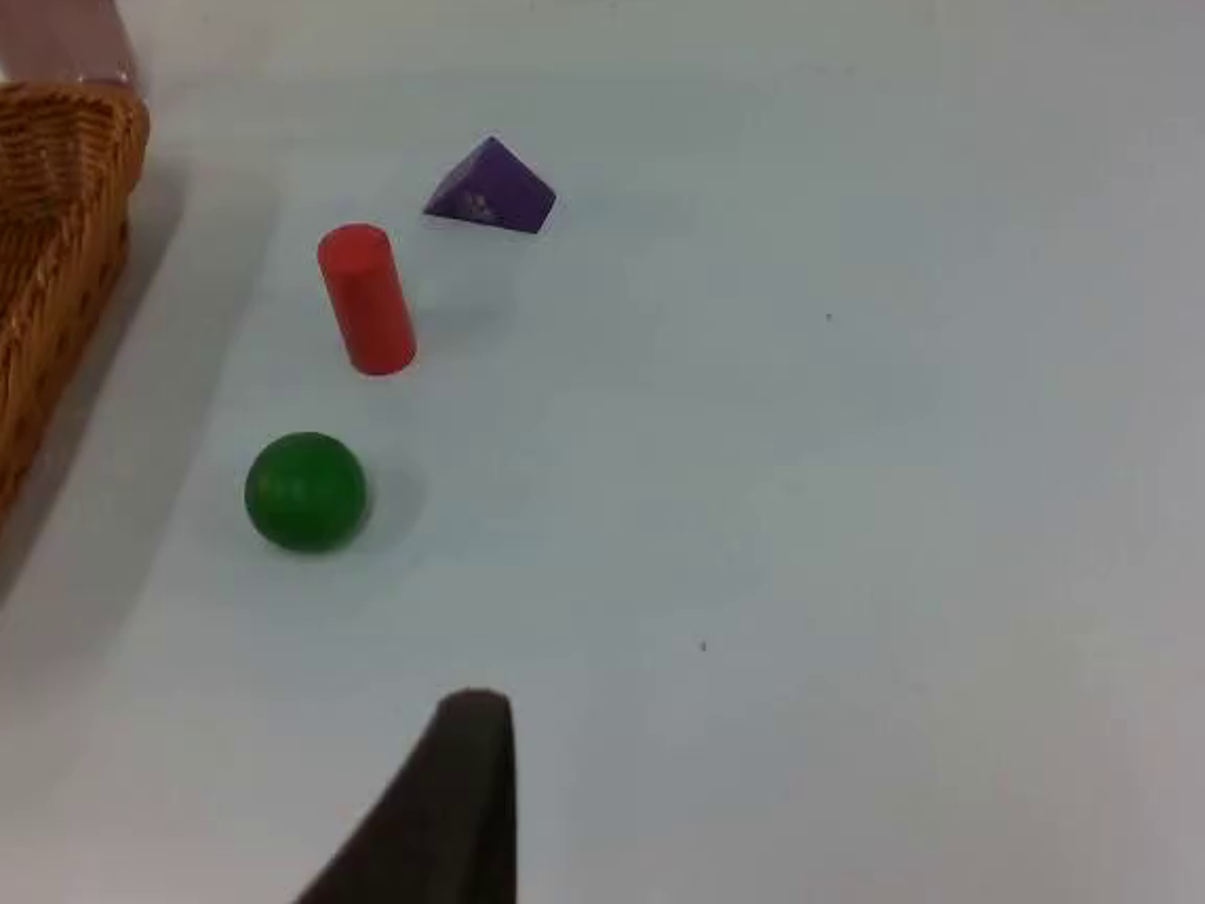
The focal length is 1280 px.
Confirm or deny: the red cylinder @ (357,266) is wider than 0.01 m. yes
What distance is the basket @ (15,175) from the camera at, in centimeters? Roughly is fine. 60 cm
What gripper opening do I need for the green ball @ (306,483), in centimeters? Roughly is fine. 4 cm
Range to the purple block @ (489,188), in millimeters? 584 mm
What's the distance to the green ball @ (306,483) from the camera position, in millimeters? 466 mm
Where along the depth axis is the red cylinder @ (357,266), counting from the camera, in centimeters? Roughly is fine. 50 cm
